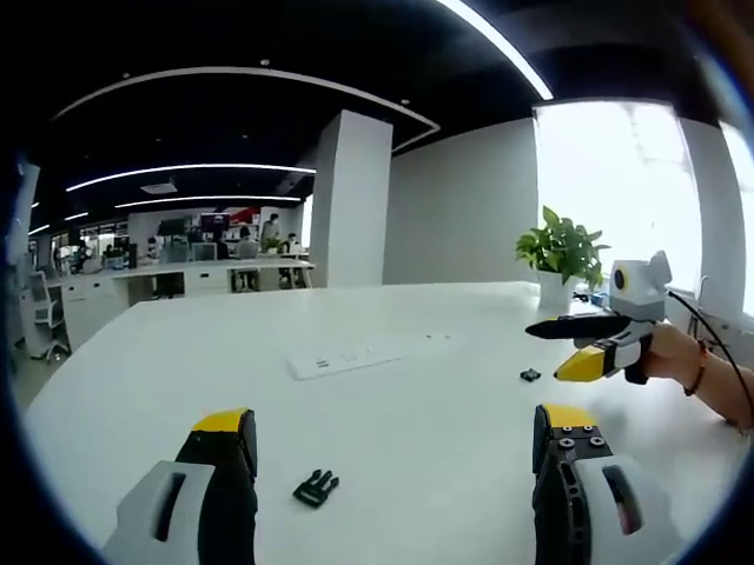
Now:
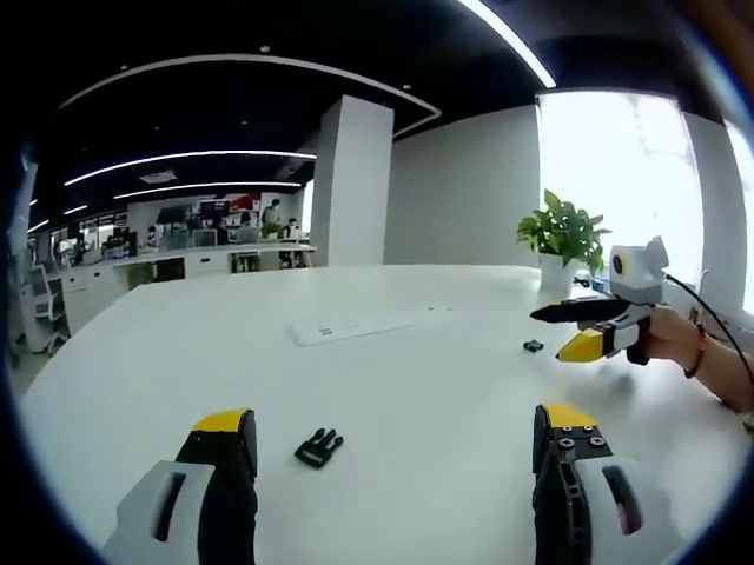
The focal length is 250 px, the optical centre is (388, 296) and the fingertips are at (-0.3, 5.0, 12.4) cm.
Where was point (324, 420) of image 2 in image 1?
[320, 460]
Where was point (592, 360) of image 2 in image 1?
[591, 380]
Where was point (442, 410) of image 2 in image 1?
[438, 446]
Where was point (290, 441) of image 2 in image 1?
[288, 483]
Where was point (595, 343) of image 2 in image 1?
[595, 361]
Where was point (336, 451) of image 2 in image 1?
[332, 491]
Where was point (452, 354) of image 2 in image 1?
[450, 387]
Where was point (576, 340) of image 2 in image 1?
[575, 359]
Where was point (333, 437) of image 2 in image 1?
[330, 478]
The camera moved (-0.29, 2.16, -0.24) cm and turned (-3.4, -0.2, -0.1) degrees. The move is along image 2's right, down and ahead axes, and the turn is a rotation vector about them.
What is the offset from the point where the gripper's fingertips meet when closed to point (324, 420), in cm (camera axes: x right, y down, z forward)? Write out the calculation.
Match in image 1: (320, 460)
Lens distortion: too large to triangulate
Depth: about 16.4 cm
Right of the camera: about -4.8 cm
Down from the camera: about 9.2 cm
Offset = (right, down, depth) - fingertips = (-4.8, 9.2, 16.4) - (-0.3, 5.0, 12.4) = (-4.5, 4.2, 4.0) cm
If I closed now, would that point be between the fingertips? no
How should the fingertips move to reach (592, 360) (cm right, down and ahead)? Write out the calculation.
Match in image 1: (591, 380)
Lens distortion: too large to triangulate
Depth: about 16.9 cm
Right of the camera: about 18.9 cm
Down from the camera: about 6.0 cm
Offset = (right, down, depth) - fingertips = (18.9, 6.0, 16.9) - (-0.3, 5.0, 12.4) = (19.2, 1.0, 4.5) cm
If I closed now, would that point be between the fingertips? no
